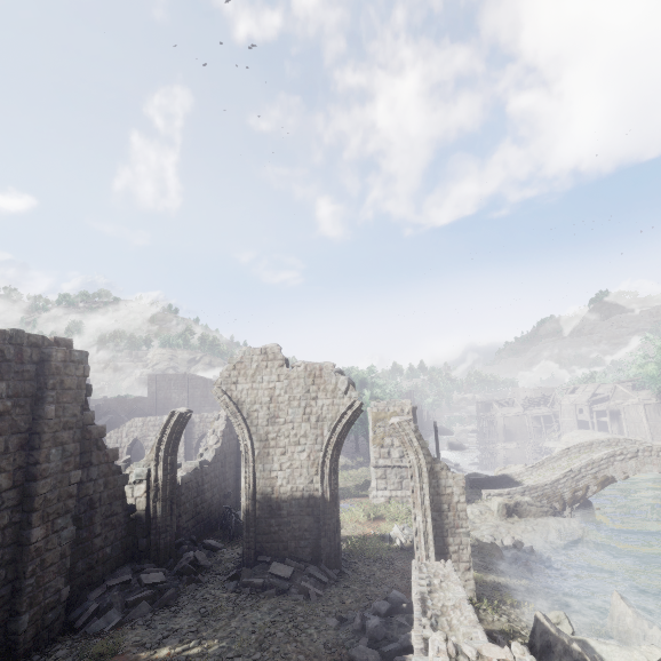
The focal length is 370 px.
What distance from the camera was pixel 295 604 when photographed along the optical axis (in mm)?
10045

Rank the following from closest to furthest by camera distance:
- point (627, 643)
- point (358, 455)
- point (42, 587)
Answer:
point (42, 587) → point (627, 643) → point (358, 455)

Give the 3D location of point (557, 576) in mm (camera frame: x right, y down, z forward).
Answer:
(9821, 10719, 15304)

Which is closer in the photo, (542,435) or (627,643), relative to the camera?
(627,643)

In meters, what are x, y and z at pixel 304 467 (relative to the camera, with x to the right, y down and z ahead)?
(-0.87, 4.81, 12.66)

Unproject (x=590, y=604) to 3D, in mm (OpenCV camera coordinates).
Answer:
(9817, 10386, 13293)

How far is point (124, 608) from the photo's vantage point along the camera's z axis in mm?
10010

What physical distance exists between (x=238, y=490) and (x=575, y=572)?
57.9ft

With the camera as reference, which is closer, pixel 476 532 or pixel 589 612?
pixel 589 612

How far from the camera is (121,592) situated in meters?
10.3

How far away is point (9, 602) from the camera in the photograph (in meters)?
8.42

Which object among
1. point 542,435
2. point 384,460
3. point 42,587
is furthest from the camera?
point 542,435

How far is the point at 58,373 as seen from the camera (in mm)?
9797

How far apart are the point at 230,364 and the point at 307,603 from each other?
788 centimetres

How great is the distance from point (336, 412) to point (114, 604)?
808cm

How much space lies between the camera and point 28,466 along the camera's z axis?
29.7 ft

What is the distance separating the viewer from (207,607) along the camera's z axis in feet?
33.0

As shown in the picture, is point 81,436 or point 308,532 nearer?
point 81,436

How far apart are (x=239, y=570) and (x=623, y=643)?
1219 centimetres

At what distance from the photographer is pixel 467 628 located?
4.76 m

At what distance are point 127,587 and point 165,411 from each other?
50101 mm

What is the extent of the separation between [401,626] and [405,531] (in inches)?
313

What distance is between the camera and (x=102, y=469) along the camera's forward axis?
1151cm
